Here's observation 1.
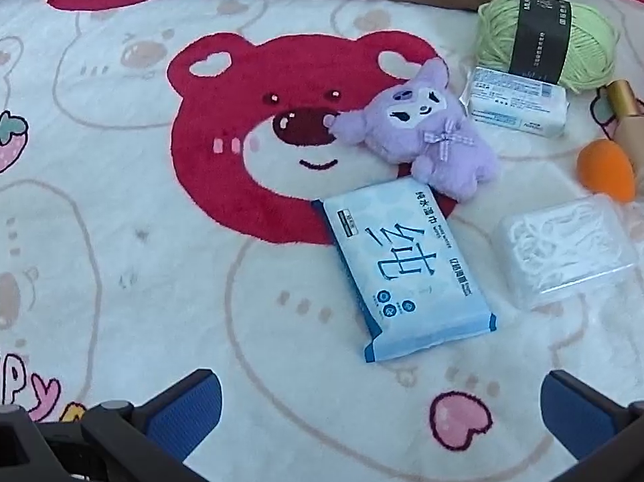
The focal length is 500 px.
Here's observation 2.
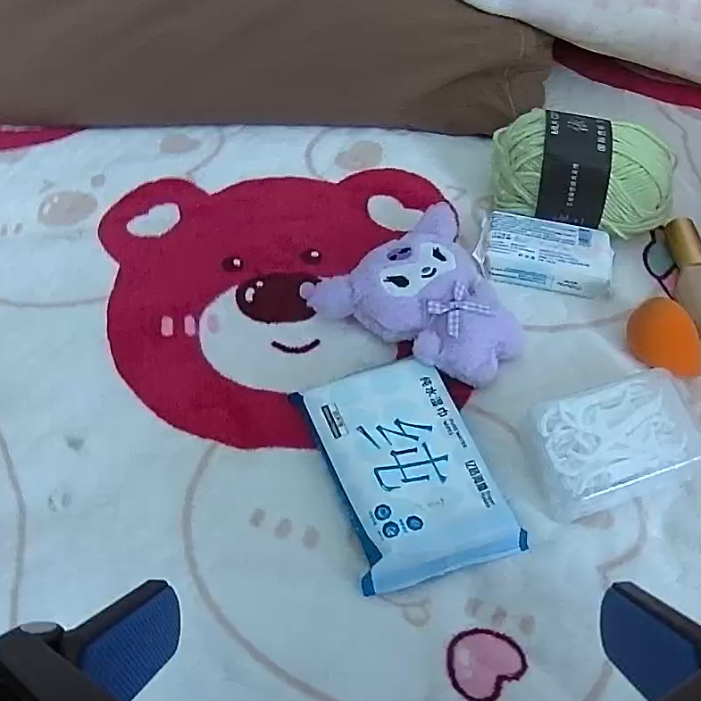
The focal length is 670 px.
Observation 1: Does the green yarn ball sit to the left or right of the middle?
Right

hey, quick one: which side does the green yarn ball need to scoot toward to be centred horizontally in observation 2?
Left

